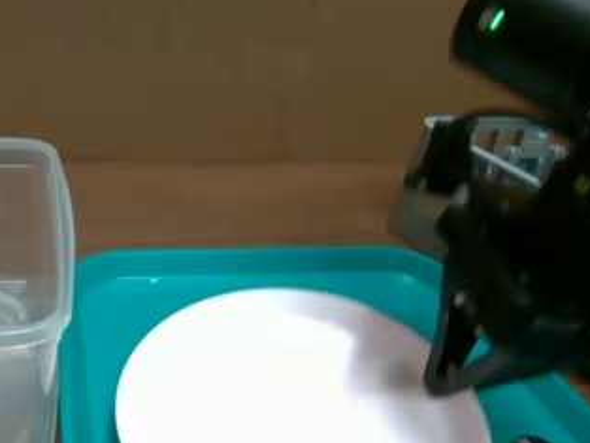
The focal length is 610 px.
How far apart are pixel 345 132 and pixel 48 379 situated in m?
0.520

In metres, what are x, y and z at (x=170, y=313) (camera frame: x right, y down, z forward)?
(-0.083, 0.061, 0.397)

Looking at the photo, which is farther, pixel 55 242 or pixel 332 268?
pixel 332 268

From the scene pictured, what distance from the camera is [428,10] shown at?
2.174ft

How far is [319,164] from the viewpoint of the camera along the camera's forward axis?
2.257 ft

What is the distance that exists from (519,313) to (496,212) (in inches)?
2.11

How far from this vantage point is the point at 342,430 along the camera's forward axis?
1.089 ft

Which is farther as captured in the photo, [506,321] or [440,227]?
[440,227]

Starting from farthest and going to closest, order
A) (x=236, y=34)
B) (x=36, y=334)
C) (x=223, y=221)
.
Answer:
(x=236, y=34)
(x=223, y=221)
(x=36, y=334)

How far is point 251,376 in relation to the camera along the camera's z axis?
0.354m

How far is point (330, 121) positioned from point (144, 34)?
22.5cm

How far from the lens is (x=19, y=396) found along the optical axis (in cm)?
21.4

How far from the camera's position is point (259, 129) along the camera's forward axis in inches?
25.53

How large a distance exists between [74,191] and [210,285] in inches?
7.05

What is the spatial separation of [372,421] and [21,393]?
0.198 metres

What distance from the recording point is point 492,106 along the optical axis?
2.486 feet

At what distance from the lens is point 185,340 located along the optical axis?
36.3 cm

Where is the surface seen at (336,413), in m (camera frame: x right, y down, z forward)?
(0.022, 0.106, 0.341)

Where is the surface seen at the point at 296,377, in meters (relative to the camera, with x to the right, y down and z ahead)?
(0.000, 0.092, 0.361)

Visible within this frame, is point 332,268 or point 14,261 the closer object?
point 14,261

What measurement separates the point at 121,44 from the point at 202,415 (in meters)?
0.370

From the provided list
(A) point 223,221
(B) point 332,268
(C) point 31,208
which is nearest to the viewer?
(C) point 31,208

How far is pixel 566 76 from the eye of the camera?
263 mm
